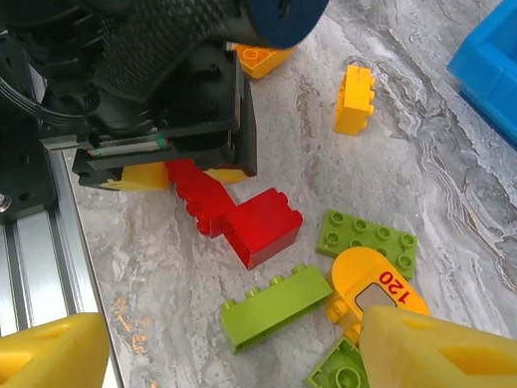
If something were placed exactly halfway between the lime green brick at <344, 231> and the red lego at <262, 226>, would it appear to the left of the lime green brick at <344, 231>? -> yes
Where would the lime green brick at <344, 231> land, top or bottom, once the image is given a quarter-turn counterclockwise? -> top
